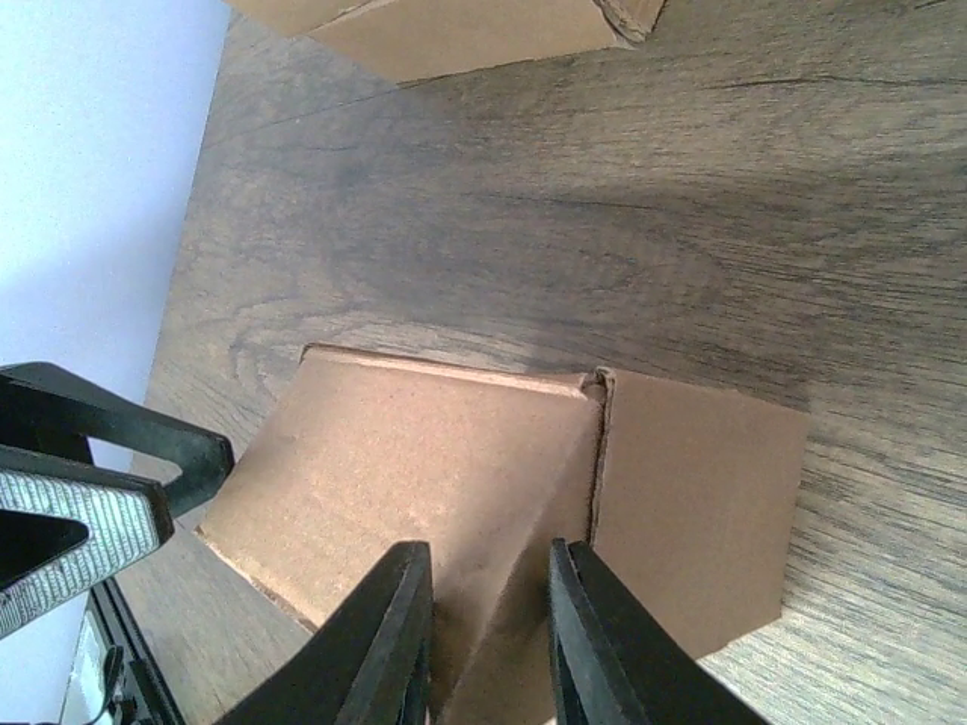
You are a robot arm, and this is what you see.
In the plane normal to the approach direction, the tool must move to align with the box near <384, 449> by 2.3 centimeters to the left and 0.0 centimeters up.
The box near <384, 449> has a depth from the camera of 12.8 centimeters.
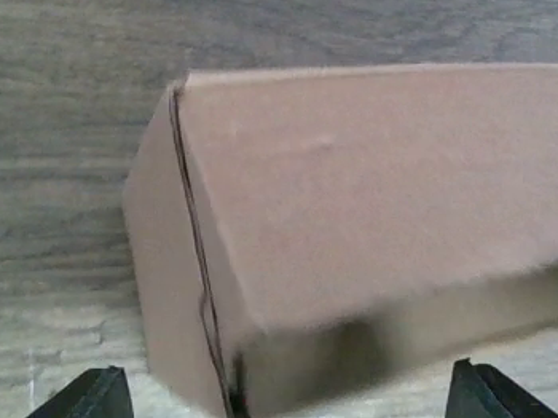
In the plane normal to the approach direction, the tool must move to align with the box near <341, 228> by 0.7 centimeters to the right and 2.7 centimeters up.
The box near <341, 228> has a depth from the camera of 8.9 centimeters.
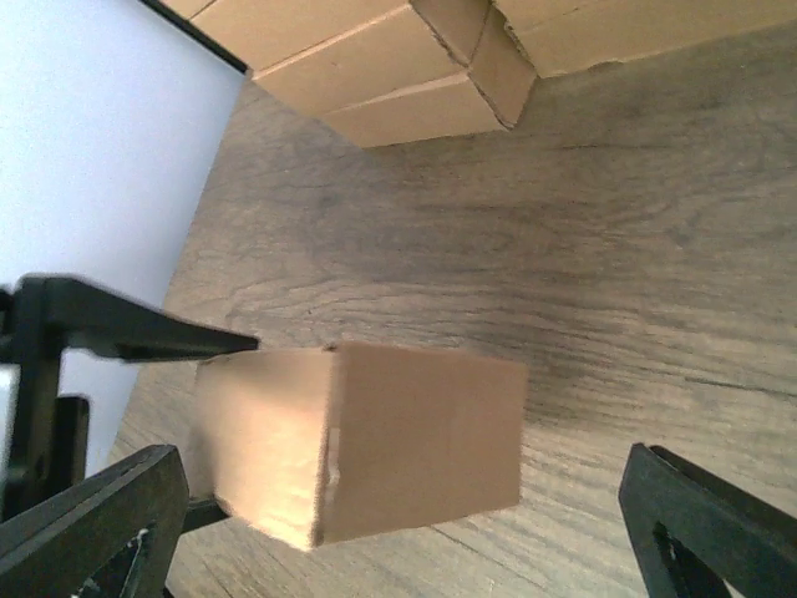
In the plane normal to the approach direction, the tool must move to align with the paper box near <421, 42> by 1.1 centimeters to the right and 8.9 centimeters up.
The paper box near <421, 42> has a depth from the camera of 31.0 centimeters.
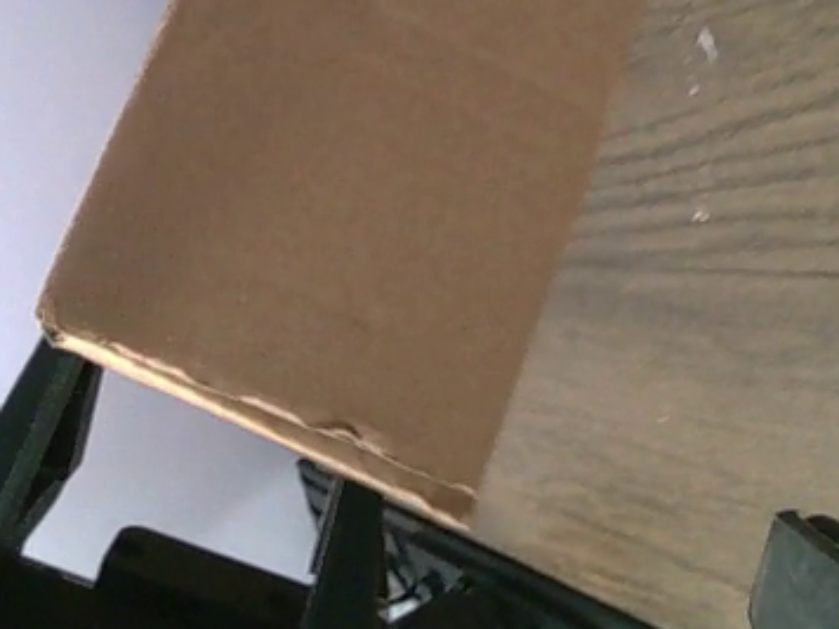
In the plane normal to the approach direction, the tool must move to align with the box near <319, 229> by 0.3 centimeters to the left and 2.2 centimeters up.
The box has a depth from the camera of 11.8 centimeters.
